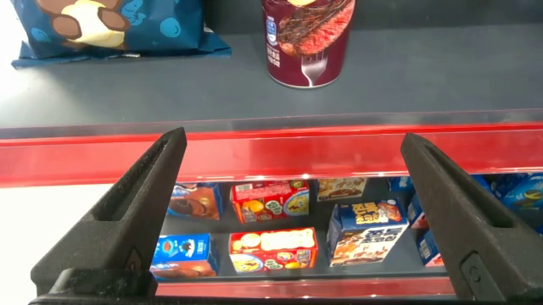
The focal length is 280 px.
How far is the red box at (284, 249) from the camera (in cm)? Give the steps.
True size ≈ 14.3 cm
Edges: (229, 253), (317, 247)
Size in the image = √((317 - 229)² + (253 - 247)²) = 88 px
Depth = focal length · true size / size in the image = 280 · 14.3 / 88 = 45.5 cm
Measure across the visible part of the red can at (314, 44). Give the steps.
True size ≈ 5.9 cm
Edges: (266, 44), (346, 44)
Size in the image = 346 - 266 = 80 px
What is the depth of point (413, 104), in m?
0.21
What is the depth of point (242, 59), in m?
0.25
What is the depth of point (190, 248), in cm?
45.5
